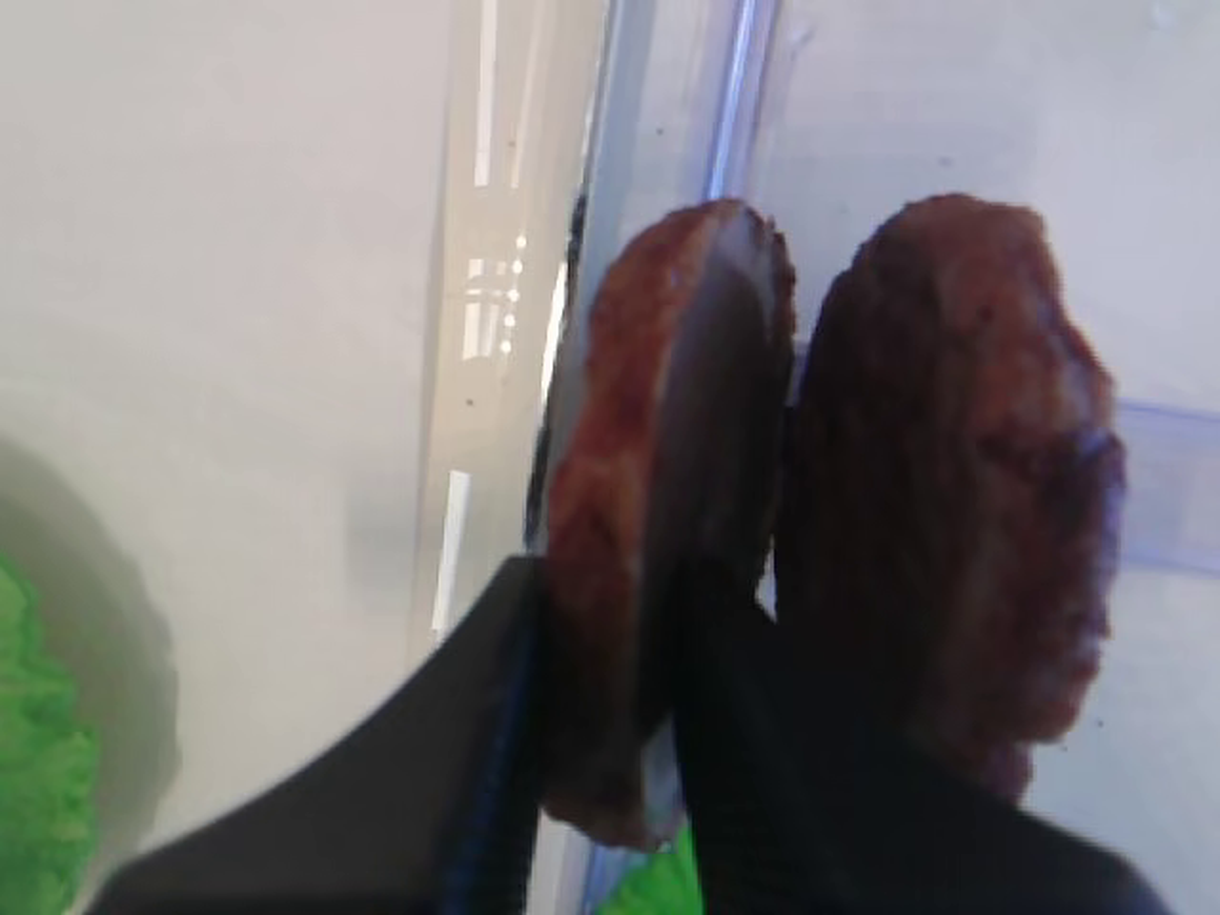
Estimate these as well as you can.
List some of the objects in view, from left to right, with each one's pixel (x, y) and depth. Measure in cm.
green lettuce: [48, 757], 16.6 cm
clear plastic container: [279, 277], 17.4 cm
clear plastic container: [1098, 117], 17.8 cm

